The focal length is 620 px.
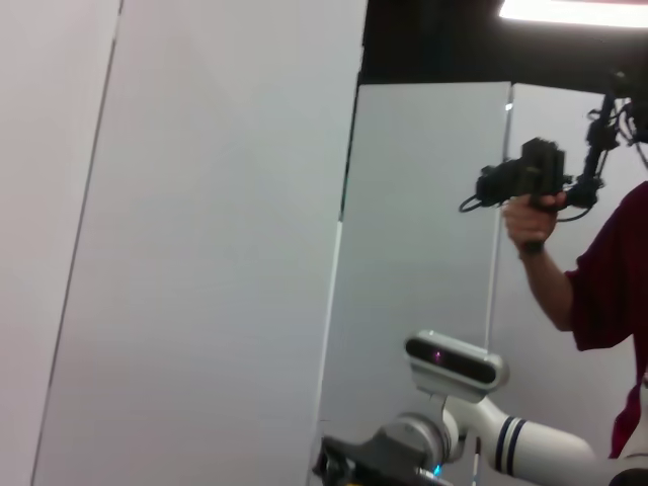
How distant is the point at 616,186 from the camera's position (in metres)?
1.440

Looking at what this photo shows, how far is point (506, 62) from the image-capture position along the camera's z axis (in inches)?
174.29

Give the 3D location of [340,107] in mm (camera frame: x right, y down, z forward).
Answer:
(36, -216, 963)

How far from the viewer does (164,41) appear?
39.06 inches

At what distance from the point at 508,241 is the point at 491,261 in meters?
0.062

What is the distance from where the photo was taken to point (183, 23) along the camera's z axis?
0.999 metres

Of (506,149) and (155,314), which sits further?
(506,149)

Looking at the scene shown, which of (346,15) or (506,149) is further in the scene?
(506,149)

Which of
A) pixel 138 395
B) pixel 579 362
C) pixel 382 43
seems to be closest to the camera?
pixel 138 395

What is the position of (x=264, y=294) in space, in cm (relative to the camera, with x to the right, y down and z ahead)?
(-7.8, 7.1, 90.8)

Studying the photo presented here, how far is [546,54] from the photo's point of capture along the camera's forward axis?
13.870 ft

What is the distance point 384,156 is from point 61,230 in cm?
86.7

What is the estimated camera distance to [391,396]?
1408mm

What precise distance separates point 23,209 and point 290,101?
0.414m

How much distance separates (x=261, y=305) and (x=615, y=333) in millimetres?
589

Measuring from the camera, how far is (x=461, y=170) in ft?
4.888

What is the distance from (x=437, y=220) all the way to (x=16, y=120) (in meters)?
0.966

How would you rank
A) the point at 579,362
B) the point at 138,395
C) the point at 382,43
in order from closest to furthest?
the point at 138,395
the point at 579,362
the point at 382,43

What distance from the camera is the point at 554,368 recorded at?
54.77 inches

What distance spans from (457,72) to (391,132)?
336.3 cm

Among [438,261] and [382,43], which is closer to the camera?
[438,261]

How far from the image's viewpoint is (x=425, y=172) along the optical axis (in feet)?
4.938

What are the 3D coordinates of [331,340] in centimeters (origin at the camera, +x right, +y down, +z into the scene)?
(3.3, 22.4, 145.1)
